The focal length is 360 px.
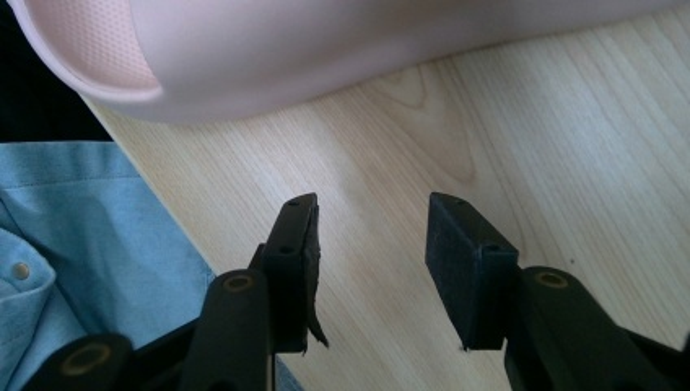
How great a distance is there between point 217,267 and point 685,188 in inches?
7.70

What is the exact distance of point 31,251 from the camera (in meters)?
0.20

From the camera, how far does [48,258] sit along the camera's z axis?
21.3 centimetres

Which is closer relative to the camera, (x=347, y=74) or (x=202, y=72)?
(x=202, y=72)

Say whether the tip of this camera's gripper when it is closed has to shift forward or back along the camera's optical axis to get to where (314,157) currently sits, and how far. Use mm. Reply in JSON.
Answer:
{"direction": "forward", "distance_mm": 36}

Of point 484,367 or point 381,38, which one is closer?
point 381,38

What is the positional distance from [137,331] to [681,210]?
317 millimetres

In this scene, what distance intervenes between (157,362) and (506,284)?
0.07 metres

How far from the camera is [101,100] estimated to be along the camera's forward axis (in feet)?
0.39

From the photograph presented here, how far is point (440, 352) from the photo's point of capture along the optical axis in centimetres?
15.8

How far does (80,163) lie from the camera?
0.751 ft

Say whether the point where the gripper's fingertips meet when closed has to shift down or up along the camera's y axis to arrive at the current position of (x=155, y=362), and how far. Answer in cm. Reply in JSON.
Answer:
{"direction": "down", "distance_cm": 2.2}

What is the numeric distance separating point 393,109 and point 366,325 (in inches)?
3.73

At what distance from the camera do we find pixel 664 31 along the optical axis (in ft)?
0.42

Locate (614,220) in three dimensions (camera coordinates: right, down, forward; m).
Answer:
(0.108, 0.010, 0.141)

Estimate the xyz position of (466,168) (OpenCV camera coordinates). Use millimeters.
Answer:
(49, -11, 143)

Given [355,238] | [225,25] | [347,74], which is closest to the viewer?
[225,25]

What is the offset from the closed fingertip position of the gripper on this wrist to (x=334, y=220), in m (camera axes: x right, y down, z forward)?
(-0.013, 0.004, 0.040)

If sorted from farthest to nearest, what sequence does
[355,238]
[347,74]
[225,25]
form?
1. [355,238]
2. [347,74]
3. [225,25]

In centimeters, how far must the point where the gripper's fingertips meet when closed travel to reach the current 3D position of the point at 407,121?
5.0

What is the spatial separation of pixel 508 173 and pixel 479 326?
8.5 cm

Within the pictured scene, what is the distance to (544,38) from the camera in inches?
5.18

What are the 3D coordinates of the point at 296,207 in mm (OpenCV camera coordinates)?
(-13, 3, 94)

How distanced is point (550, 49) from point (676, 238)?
0.09 m

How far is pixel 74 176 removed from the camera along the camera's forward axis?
226mm

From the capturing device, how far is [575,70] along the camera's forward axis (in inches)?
5.21

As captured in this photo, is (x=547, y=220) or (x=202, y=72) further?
(x=547, y=220)
